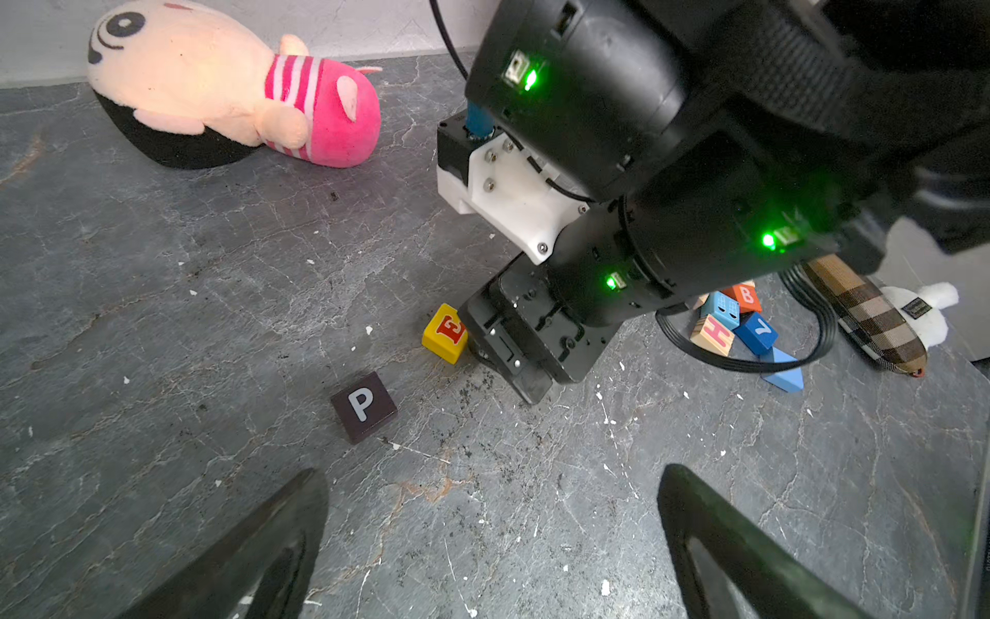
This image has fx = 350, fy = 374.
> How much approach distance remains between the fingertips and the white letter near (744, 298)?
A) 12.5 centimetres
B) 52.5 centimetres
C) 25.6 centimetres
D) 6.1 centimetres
C)
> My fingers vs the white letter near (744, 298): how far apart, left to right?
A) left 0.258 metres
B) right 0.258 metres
B)
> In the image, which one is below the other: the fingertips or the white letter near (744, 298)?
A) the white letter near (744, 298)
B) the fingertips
B)
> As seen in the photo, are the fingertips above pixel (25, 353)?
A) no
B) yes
A)
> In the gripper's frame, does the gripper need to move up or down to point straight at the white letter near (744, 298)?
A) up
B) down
B)
